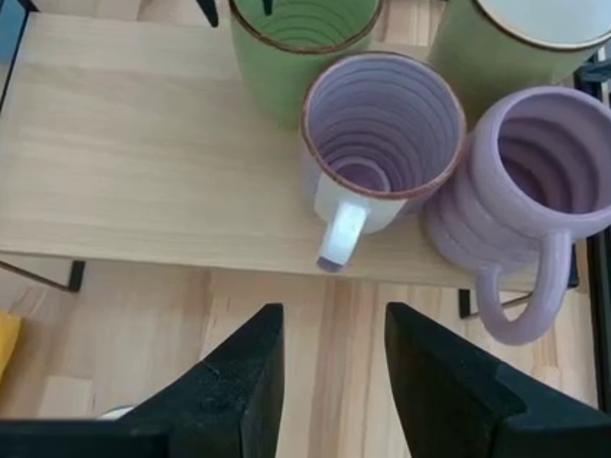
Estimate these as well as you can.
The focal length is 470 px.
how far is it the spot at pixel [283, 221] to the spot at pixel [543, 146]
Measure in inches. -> about 6.7 inches
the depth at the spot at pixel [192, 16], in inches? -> about 21.3 inches
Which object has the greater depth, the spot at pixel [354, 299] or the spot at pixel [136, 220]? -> the spot at pixel [354, 299]
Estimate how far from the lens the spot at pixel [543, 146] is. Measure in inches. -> about 11.1 inches
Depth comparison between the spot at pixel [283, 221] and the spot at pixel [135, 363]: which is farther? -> the spot at pixel [135, 363]
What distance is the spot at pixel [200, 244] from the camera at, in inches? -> about 12.6 inches
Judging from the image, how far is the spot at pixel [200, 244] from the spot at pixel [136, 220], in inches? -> about 1.9 inches
